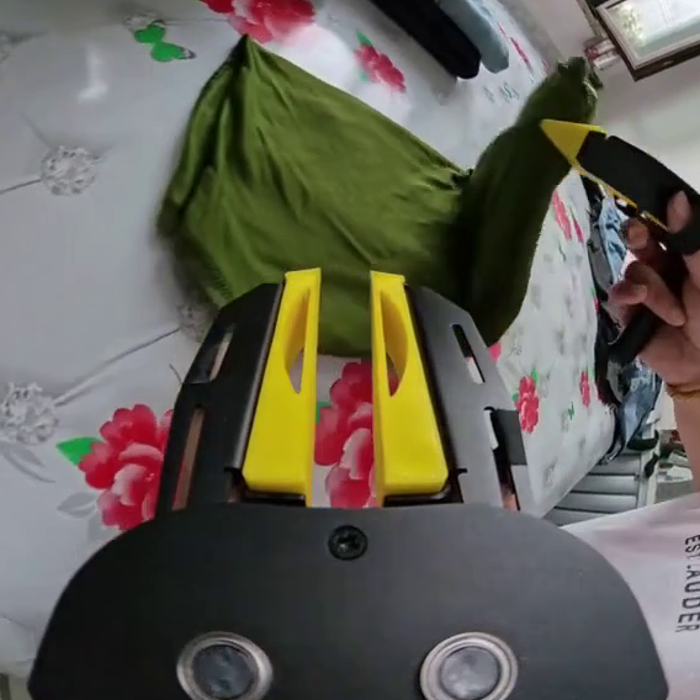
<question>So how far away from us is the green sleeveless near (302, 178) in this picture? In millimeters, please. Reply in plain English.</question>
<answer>The z-distance from the camera to the green sleeveless near (302, 178) is 231 mm.</answer>
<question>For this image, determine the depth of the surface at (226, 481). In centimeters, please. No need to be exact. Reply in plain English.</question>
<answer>The distance between the lens and the surface at (226, 481) is 7 cm.</answer>
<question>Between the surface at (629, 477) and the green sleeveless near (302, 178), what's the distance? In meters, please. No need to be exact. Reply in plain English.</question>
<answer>The 3D distance between the surface at (629, 477) and the green sleeveless near (302, 178) comes to 2.04 m.</answer>
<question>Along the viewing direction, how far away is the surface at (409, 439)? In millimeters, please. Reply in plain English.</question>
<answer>Measured from the camera, the surface at (409, 439) is 75 mm away.</answer>
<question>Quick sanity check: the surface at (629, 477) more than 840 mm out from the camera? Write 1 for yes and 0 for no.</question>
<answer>1</answer>
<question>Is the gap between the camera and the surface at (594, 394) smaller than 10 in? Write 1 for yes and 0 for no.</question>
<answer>0</answer>
